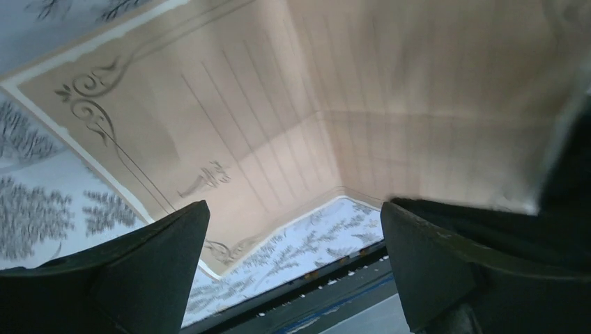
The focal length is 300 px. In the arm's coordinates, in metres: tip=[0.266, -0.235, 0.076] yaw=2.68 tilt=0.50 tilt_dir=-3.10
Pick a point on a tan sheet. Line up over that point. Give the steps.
Tan sheet: pixel (261, 106)
Spot straight below the gripper: (252, 147)
Gap right in the picture ≈ 0.009 m
Gap up in the picture ≈ 0.028 m
Picture right, in the arm's axes = (cos(yaw), sin(yaw)) = (cos(2.68), sin(2.68)) = (-0.895, 0.445)
Picture up, in the arm's axes = (-sin(yaw), cos(yaw)) = (-0.445, -0.895)
Move = gap right · picture right + gap up · picture up = 0.009 · (-0.895, 0.445) + 0.028 · (-0.445, -0.895) = (-0.021, -0.021) m
New position = tip + move = (0.266, -0.235) + (-0.021, -0.021) = (0.245, -0.256) m
Length of the move = √((-0.021)² + (-0.021)²) = 0.030 m
Already lined up (within 0.02 m)? 0.030 ≥ 0.02, so no
